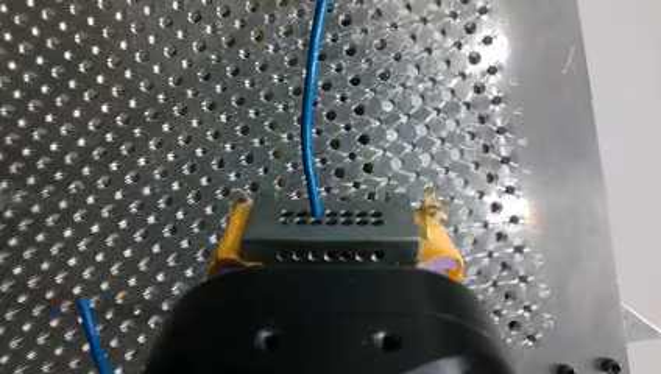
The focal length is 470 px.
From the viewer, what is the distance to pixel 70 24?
1.063 feet

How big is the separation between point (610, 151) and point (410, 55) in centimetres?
15.2

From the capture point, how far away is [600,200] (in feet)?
1.025

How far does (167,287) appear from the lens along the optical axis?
1.063ft

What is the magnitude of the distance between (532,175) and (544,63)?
0.247 ft

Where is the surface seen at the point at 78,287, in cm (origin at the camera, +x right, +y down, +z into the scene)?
(-17.5, 6.7, 32.8)

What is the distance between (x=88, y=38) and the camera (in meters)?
0.324

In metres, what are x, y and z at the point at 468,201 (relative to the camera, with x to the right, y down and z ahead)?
(0.094, 0.006, 0.316)

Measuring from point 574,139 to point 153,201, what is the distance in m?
0.288

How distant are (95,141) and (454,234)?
255 mm

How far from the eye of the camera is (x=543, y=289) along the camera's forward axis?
1.034 ft

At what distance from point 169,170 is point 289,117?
9.1cm

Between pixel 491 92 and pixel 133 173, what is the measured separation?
0.252 metres

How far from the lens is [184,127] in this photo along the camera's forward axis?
322 millimetres

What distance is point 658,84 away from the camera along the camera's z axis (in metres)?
0.319

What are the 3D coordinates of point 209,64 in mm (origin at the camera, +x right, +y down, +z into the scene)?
(-82, -88, 321)

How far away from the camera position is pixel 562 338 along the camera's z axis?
1.032ft

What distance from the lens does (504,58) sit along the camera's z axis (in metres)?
0.314
